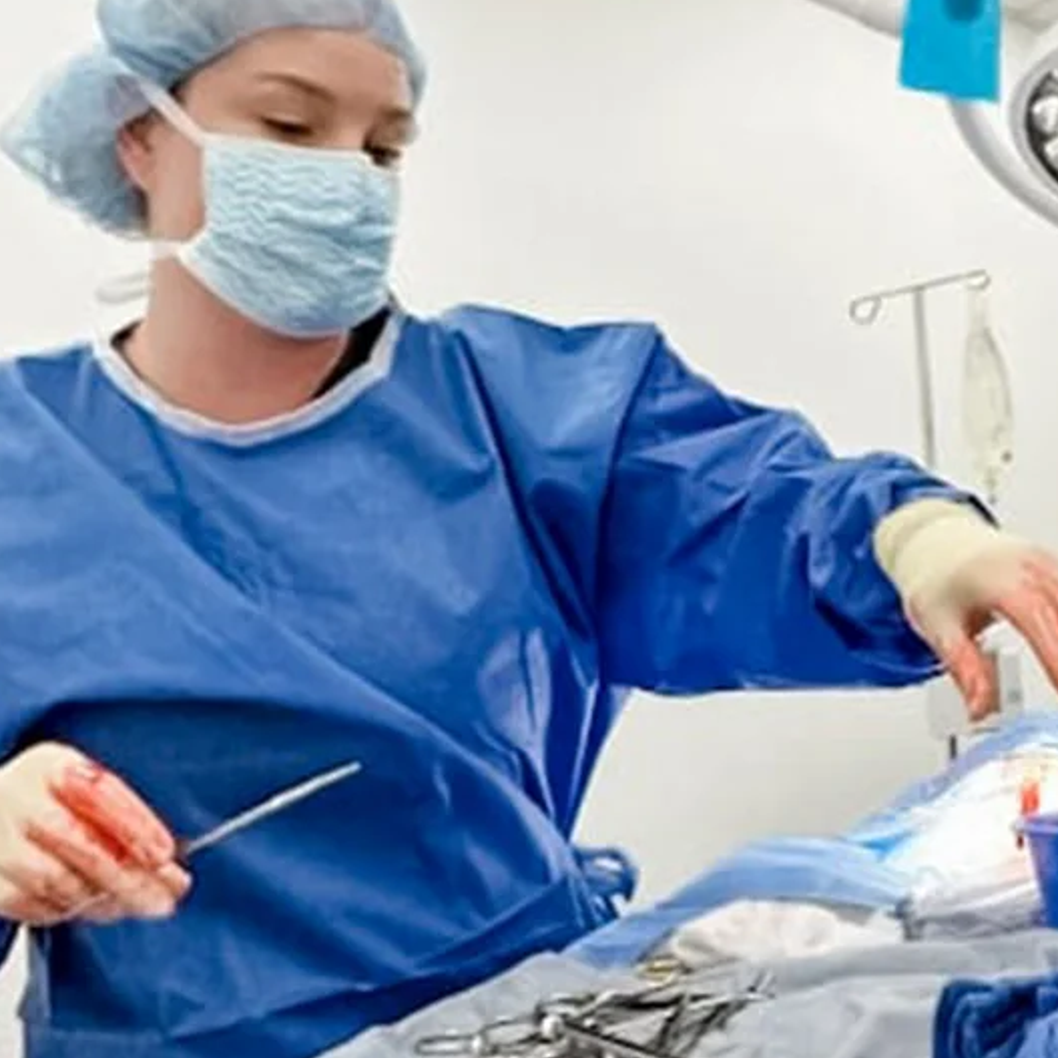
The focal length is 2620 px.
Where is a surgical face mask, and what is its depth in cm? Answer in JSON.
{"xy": [290, 229], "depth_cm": 188.3}
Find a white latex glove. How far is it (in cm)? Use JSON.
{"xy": [49, 844], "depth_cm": 153.8}
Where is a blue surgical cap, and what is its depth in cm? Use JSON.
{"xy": [177, 45], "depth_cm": 192.7}
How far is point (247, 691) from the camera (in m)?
1.773
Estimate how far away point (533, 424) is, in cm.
198.9
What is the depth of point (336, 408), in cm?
193.4
